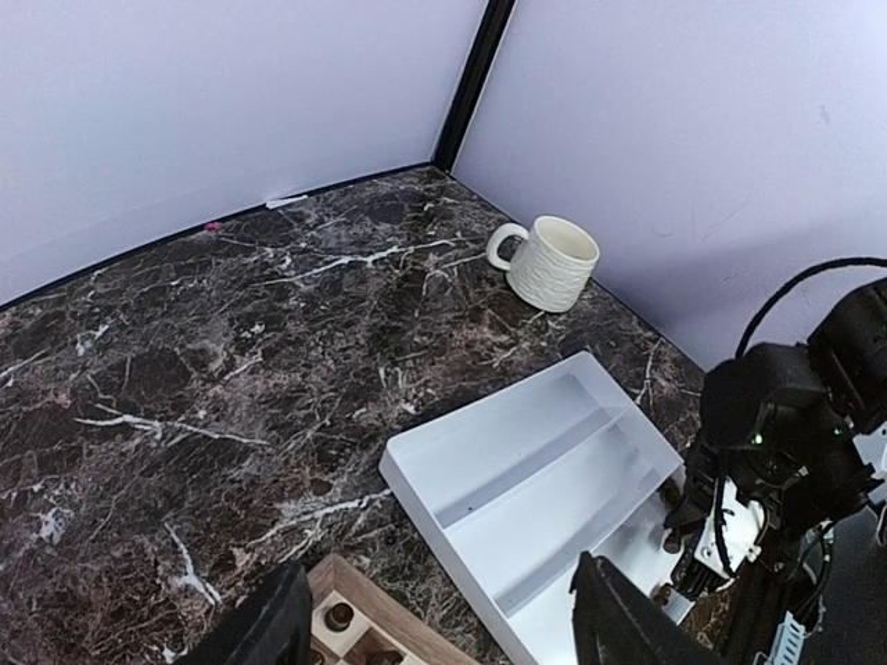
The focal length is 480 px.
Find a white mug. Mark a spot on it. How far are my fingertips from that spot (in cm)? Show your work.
Where the fingertips would meet: at (443, 586), depth ≈ 9.2 cm
White mug: at (552, 263), depth ≈ 54.4 cm
Ahead = object depth − fingertip depth = 54.4 − 9.2 = 45.2 cm
Right of the fingertips ≈ 13.9 cm
Down from the fingertips ≈ -13.7 cm
Total distance = √(ahead² + right² + down²) = √(45.2² + 13.9² + (-13.7)²) = 49.2 cm
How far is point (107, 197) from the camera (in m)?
0.412
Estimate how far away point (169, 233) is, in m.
0.511
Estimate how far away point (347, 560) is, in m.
0.318
